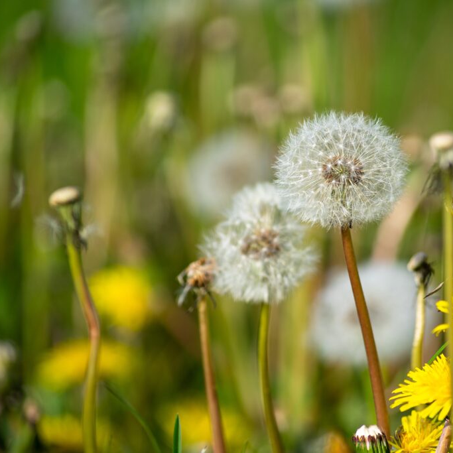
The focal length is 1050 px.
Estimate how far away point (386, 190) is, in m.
0.370
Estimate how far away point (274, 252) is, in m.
0.406
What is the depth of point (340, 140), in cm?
37.2
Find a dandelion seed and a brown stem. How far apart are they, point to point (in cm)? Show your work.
Dandelion seed: pixel (340, 170), depth ~ 36.8 cm
Brown stem: pixel (366, 332), depth ~ 36.3 cm
Offset across the image ~ 5.7 cm
Depth offset = 36.8 - 36.3 = 0.5 cm
Straight-line distance = sqrt(offset across the image**2 + depth offset**2) = sqrt(5.7**2 + 0.5**2) = 5.7 cm
